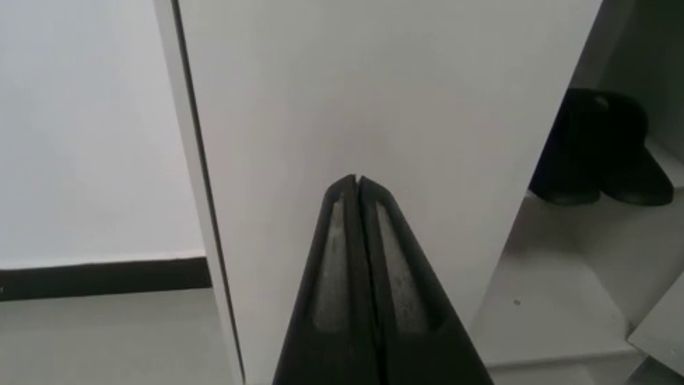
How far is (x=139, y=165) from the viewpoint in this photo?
61.5cm

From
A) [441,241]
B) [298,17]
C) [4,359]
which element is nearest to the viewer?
[298,17]

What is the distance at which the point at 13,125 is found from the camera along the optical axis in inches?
21.85

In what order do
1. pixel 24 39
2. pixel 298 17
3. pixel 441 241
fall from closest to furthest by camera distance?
1. pixel 298 17
2. pixel 441 241
3. pixel 24 39

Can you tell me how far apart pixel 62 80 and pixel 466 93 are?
1.560 ft

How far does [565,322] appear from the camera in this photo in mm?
604

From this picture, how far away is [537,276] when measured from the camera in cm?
65.5

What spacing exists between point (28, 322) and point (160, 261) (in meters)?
0.237

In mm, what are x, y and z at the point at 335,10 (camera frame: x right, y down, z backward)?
(-4, -96, -247)

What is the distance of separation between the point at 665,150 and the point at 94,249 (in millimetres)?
785

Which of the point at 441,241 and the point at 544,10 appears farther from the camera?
the point at 441,241

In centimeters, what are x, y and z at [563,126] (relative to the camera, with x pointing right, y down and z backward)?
(24.3, -7.2, -51.8)

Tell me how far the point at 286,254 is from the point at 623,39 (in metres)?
0.526

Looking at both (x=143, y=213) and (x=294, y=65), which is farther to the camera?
(x=143, y=213)

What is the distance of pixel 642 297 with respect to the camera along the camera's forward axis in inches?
22.64

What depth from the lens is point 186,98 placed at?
257 millimetres

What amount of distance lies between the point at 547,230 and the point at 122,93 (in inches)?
25.10

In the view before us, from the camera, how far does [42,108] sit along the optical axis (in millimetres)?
546

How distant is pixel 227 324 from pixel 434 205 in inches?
8.13

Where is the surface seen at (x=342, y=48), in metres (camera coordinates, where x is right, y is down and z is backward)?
(0.000, -0.081, -0.261)

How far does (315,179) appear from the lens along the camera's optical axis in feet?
1.037

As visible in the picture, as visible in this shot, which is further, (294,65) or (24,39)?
(24,39)

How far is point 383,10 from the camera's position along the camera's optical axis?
0.253m
